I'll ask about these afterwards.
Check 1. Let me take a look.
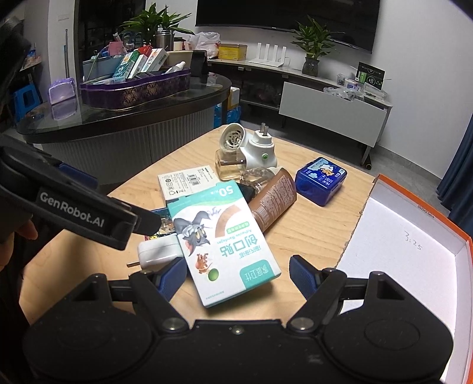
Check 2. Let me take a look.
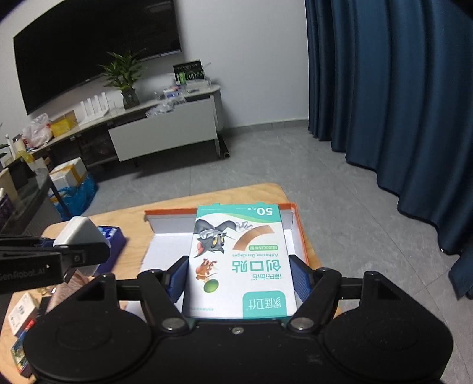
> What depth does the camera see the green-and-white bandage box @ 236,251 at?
~135 mm
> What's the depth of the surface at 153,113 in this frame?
~1053 mm
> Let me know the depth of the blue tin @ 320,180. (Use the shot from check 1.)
~297 mm
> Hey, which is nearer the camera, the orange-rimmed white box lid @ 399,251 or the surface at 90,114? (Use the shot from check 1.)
the orange-rimmed white box lid @ 399,251
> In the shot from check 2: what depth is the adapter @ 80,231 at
~140 mm
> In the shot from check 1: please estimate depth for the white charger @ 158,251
~177 mm
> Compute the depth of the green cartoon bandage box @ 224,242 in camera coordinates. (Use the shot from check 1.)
~182 mm
